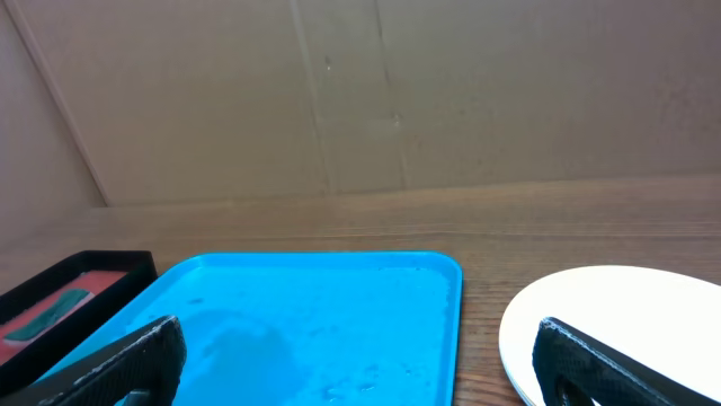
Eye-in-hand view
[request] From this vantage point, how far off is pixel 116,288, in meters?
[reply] About 0.463 m.
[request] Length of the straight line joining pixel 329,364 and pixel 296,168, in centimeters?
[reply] About 45.0 cm.
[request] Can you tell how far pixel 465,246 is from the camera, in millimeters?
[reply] About 447 mm.
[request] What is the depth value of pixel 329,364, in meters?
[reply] About 0.323 m.
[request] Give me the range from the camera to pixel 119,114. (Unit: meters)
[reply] About 0.815 m.
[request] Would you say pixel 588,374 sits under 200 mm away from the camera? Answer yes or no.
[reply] Yes.
